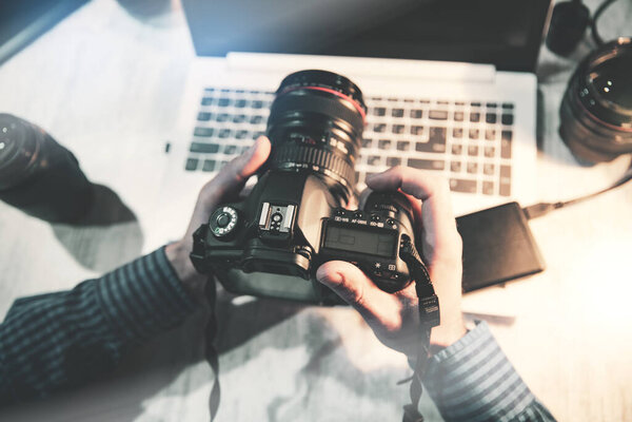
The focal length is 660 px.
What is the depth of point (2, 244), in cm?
69.7
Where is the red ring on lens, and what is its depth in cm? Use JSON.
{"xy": [331, 92], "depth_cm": 58.6}
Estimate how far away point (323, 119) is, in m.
0.587
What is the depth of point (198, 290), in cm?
63.6
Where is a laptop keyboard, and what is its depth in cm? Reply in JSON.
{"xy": [383, 138], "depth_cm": 65.3}
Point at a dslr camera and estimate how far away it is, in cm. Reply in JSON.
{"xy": [307, 204], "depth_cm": 51.2}
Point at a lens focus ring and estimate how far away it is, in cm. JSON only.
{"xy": [314, 160], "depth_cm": 57.0}
